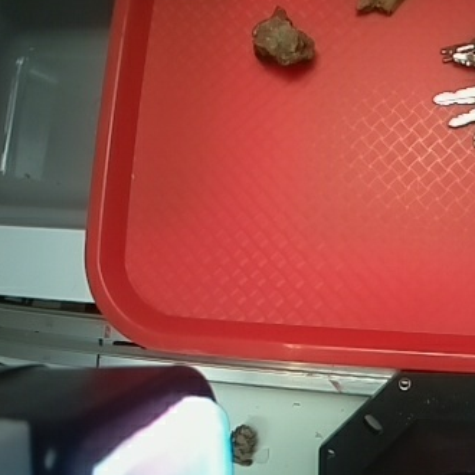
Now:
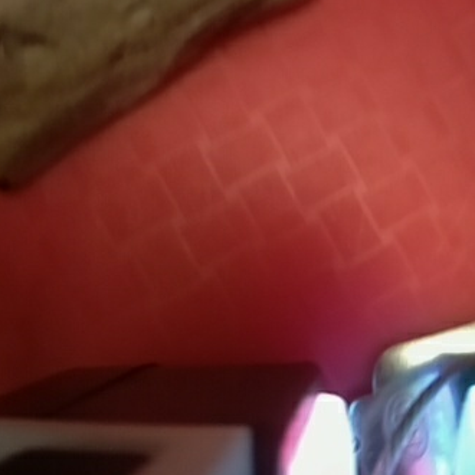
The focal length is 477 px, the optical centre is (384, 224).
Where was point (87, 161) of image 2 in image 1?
[403, 6]
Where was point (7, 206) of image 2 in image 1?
[389, 18]
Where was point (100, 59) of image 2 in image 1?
out of view
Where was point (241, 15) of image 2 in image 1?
out of view
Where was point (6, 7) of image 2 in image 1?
out of view
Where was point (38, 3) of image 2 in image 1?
out of view
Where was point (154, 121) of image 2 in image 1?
out of view
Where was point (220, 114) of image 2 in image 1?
out of view
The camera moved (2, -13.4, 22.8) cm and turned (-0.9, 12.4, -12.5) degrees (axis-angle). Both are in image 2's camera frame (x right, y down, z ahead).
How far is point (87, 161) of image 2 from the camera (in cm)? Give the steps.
In image 1: (403, 6)
Lens distortion: too large to triangulate
Estimated depth ≈ 6.3 cm
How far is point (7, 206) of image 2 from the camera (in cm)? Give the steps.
In image 1: (389, 18)
Lens distortion: too large to triangulate
Estimated depth ≈ 6.1 cm
